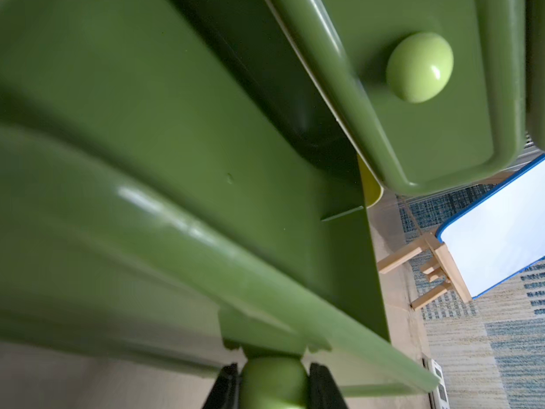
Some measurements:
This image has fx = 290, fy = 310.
Q1. Along the viewing direction, how far away is the surface at (x=418, y=334)?
A1. 0.491 m

Q2. Along the viewing direction, how far away is the surface at (x=218, y=129)?
A2. 0.133 m

Q3. Along the viewing direction, how far away is the surface at (x=525, y=263)?
A3. 0.497 m

Q4. Along the viewing direction, how far away is the surface at (x=466, y=9)?
A4. 0.096 m

Q5. Along the viewing direction, how far away is the surface at (x=456, y=274)?
A5. 0.403 m

Q6. Along the viewing direction, how far away is the surface at (x=301, y=7)?
A6. 0.097 m

Q7. Find the distance between the surface at (x=486, y=236) and the camera.
A7. 0.388 m

Q8. Judging from the image, how far is the surface at (x=301, y=7) from the surface at (x=466, y=9)?
A8. 0.054 m

